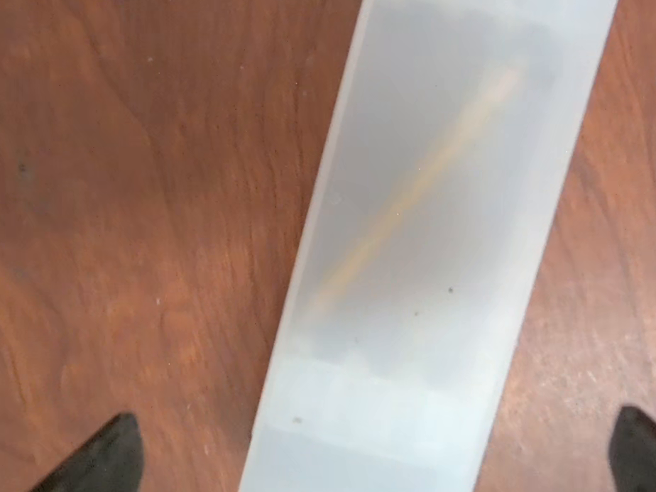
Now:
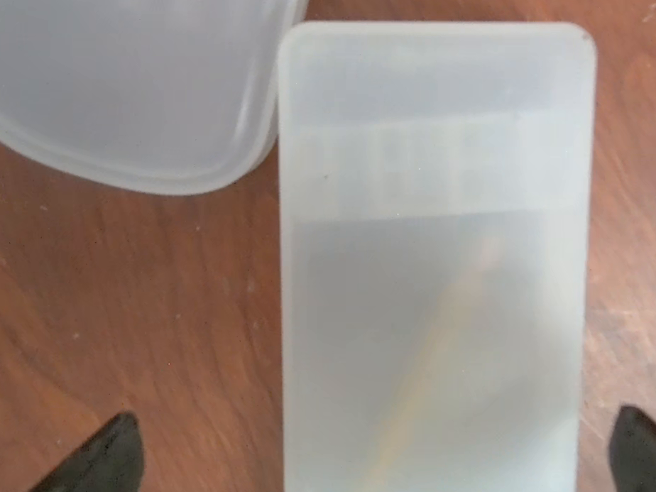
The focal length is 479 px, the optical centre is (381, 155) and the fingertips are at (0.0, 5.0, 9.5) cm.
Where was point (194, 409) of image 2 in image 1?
[233, 150]
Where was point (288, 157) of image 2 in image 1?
out of view
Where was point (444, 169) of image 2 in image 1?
out of view
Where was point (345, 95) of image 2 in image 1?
out of view
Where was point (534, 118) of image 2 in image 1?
out of view
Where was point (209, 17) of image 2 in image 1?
out of view
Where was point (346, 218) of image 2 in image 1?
out of view
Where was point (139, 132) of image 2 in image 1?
out of view
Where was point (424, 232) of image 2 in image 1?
[474, 28]
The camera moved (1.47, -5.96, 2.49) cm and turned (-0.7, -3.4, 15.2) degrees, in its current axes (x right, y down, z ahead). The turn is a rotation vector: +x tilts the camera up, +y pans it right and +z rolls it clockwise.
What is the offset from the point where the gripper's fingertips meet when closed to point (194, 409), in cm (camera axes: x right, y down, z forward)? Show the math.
Match in image 1: (233, 150)
Lens distortion: small
Corrected for the turn = (233, 150) rotated by (0.7, 3.4, -15.2) degrees = (266, 179)
Disparity in y = 179 - 409 = -230 px
Pixels from centre = 179 - 155 = 24 px
Depth = (focal length × move down - pixels from centre × move ahead) / disparity = (479 × (-5.96) - 24 × 2.49) / (-230) = (-2854.84 - 59.76) / (-230) = -2914.6 / (-230) = 12.7 cm
Right of the camera ≈ -5.0 cm
Down from the camera ≈ 6.3 cm
From the fingertips = (right, down, depth) - fingertips = (-5.0, 6.3, 12.7) - (0.0, 5.0, 9.5) = (-5.0, 1.3, 3.2) cm
Between the fingers? no
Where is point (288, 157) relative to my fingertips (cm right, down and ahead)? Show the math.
Match in image 1: out of view, so can't triangulate
Depth ≈ 10.9 cm
Right of the camera = (x - centre x) × depth / focal length = (288 - 381) × 10.9 / 479 = -2.1 cm
Down from the camera = (y - centre y) × depth / focal length = (157 - 155) × 10.9 / 479 = 0.0 cm
From the fingertips = (right, down, depth) - fingertips = (-2.1, 0.0, 10.9) - (0.0, 5.0, 9.5) = (-2.1, -5.0, 1.4) cm
Between the fingers? no
